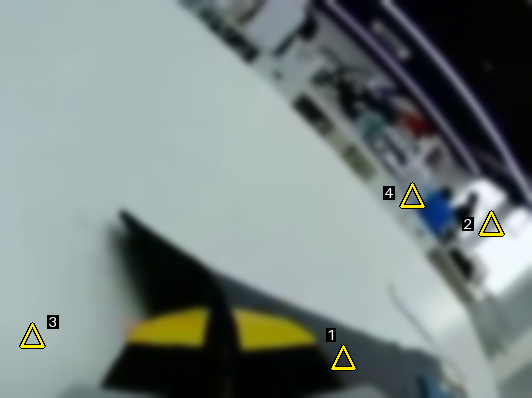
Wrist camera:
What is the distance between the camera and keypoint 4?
277.5 cm

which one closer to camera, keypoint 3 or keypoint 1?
keypoint 3

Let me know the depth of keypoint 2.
514.5 cm

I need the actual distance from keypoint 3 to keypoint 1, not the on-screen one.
22.6 cm

